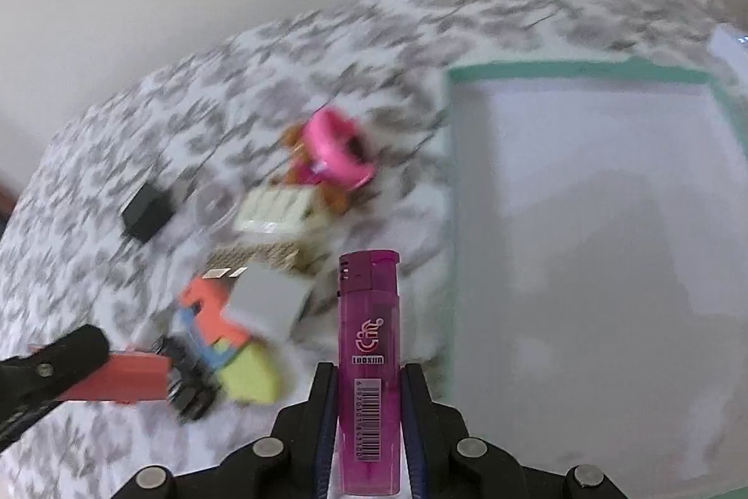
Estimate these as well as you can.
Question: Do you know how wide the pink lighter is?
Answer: ~1.8cm

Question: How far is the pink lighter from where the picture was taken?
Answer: ~12.3cm

